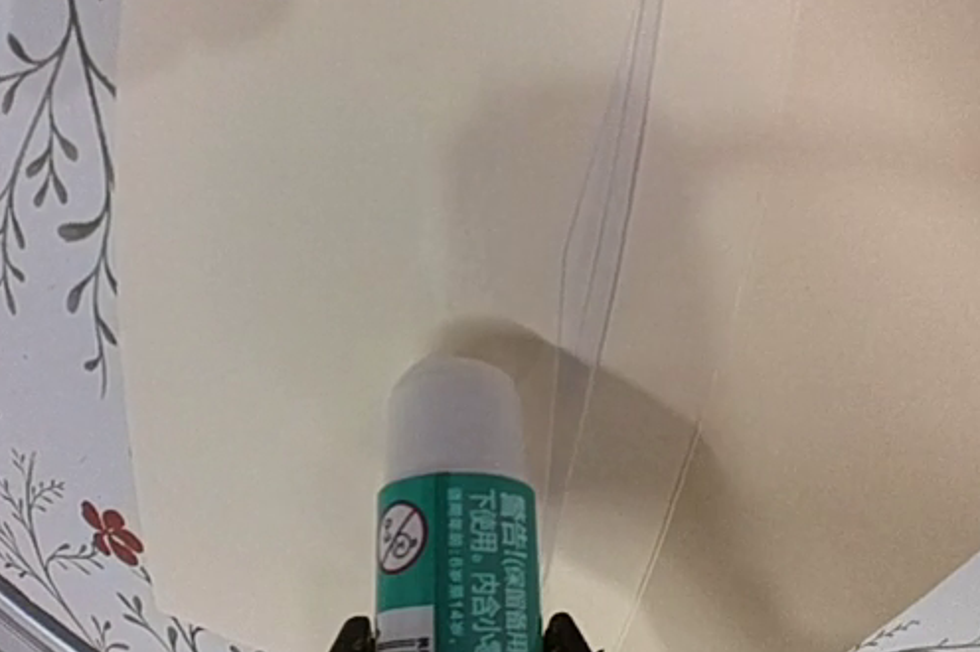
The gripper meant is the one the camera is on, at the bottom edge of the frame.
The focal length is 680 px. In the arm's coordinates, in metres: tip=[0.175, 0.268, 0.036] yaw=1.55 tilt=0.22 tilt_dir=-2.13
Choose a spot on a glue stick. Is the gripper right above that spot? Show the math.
Glue stick: pixel (459, 560)
Where the gripper would land: (489, 527)
Gap right in the image ≈ 0.002 m
Gap up in the image ≈ 0.023 m (measured in the arm's xy plane; from this camera angle, the point appears below the landing spot)
Image right, in the arm's axes = (cos(yaw), sin(yaw)) = (cos(1.55), sin(1.55)) = (0.021, 1.000)
Image up, in the arm's axes = (-sin(yaw), cos(yaw)) = (-1.000, 0.021)
Move = gap right × image right + gap up × image up = 0.002 × (0.021, 1.000) + 0.023 × (-1.000, 0.021) = (-0.023, 0.002) m
Target = tip + move = (0.175, 0.268) + (-0.023, 0.002) = (0.152, 0.270) m
Length of the move = √((-0.023)² + 0.002²) = 0.023 m
Lined up (within 0.02 m)? 0.023 ≥ 0.02, so no
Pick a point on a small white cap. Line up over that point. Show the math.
Small white cap: pixel (455, 411)
Where the gripper would land: (489, 527)
Gap right in the image ≈ -0.002 m
Gap up in the image ≈ 0.035 m
Image right, in the arm's axes = (cos(yaw), sin(yaw)) = (cos(1.55), sin(1.55)) = (0.021, 1.000)
Image up, in the arm's axes = (-sin(yaw), cos(yaw)) = (-1.000, 0.021)
Move = gap right × image right + gap up × image up = -0.002 × (0.021, 1.000) + 0.035 × (-1.000, 0.021) = (-0.035, -0.001) m
Target = tip + move = (0.175, 0.268) + (-0.035, -0.001) = (0.140, 0.267) m
Length of the move = √((-0.035)² + (-0.001)²) = 0.035 m
Lined up before the move (within 0.02 m)? 0.035 ≥ 0.02, so no
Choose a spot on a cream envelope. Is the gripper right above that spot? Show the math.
Cream envelope: pixel (366, 85)
Where the gripper would land: (489, 527)
Gap right in the image ≈ -0.018 m
Gap up in the image ≈ 0.079 m
Image right, in the arm's axes = (cos(yaw), sin(yaw)) = (cos(1.55), sin(1.55)) = (0.021, 1.000)
Image up, in the arm's axes = (-sin(yaw), cos(yaw)) = (-1.000, 0.021)
Move = gap right × image right + gap up × image up = -0.018 × (0.021, 1.000) + 0.079 × (-1.000, 0.021) = (-0.079, -0.016) m
Target = tip + move = (0.175, 0.268) + (-0.079, -0.016) = (0.096, 0.252) m
Length of the move = √((-0.079)² + (-0.016)²) = 0.081 m
Lined up (within 0.02 m)? 0.081 ≥ 0.02, so no
